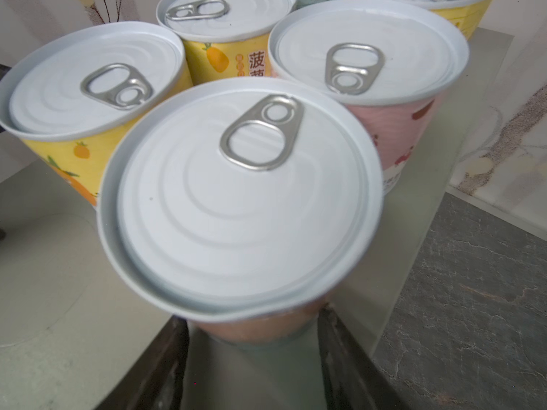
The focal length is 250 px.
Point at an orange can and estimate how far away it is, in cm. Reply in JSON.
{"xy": [241, 208], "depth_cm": 6.8}
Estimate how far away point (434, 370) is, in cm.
36.6
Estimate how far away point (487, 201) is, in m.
0.532
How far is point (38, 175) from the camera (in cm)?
15.7
